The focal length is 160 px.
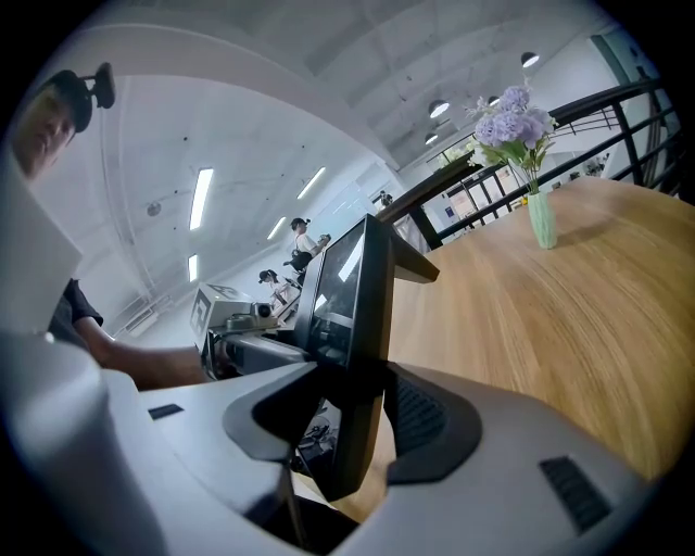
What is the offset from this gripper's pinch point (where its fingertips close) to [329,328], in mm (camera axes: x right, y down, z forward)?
(-7, -21, 1)

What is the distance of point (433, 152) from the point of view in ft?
14.296

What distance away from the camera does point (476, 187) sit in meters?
3.786

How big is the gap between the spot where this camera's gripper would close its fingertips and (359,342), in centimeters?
2.5

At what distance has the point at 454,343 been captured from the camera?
0.257 meters

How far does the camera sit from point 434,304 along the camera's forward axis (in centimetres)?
38.2

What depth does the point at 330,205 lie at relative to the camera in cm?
498.8

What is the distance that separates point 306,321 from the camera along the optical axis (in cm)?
13.1

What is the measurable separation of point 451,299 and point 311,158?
4781mm

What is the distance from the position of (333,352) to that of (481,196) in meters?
5.948

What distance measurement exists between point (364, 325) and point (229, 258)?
235.92 inches

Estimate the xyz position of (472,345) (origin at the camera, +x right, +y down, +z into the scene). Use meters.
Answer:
(0.205, 0.108, 0.227)

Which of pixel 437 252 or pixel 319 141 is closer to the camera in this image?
pixel 437 252

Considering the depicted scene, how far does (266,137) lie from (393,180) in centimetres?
350.7

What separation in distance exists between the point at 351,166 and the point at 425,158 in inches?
103.86

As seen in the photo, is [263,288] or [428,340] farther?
[263,288]

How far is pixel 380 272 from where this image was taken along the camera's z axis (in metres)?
0.104

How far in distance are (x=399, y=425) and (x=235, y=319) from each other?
19.1cm

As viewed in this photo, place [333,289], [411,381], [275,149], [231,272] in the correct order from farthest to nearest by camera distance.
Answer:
1. [231,272]
2. [275,149]
3. [333,289]
4. [411,381]

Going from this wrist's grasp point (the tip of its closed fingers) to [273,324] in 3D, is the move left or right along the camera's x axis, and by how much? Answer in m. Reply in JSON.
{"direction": "left", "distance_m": 0.102}

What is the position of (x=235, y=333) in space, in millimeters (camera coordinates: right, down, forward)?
(-126, 57, 154)

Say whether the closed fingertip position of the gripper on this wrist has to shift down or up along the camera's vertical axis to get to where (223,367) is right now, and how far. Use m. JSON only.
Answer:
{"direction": "down", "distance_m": 0.041}

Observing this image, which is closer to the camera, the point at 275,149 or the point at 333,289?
the point at 333,289

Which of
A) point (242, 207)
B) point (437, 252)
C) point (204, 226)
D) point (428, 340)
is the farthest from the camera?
point (242, 207)

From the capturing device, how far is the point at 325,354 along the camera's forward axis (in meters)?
0.103

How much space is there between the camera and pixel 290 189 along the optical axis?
4.323m

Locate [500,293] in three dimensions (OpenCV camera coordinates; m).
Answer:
(0.299, 0.024, 0.260)
